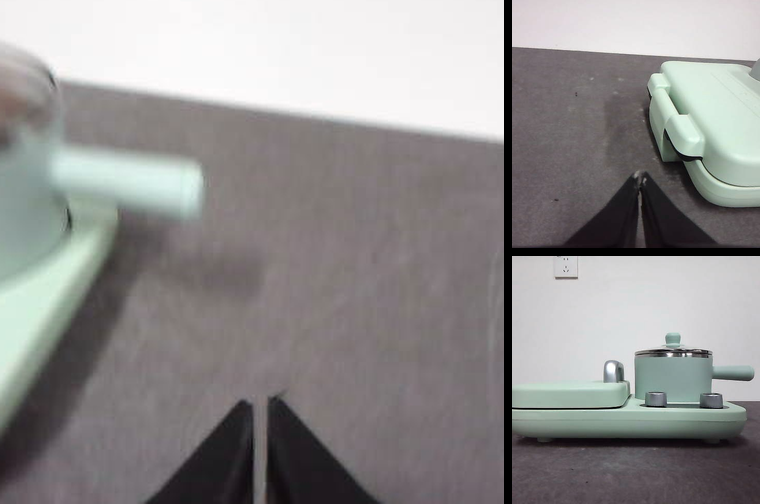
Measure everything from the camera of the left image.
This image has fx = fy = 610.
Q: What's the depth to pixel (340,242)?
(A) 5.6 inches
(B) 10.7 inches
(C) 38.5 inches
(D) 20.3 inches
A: D
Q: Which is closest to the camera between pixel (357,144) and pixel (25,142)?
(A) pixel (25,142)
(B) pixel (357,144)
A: A
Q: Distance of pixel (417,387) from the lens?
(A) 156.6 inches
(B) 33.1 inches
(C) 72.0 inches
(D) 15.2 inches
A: D
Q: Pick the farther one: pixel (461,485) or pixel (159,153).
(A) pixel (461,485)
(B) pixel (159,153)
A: B
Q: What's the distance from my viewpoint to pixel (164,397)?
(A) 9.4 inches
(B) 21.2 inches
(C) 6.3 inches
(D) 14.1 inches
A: D
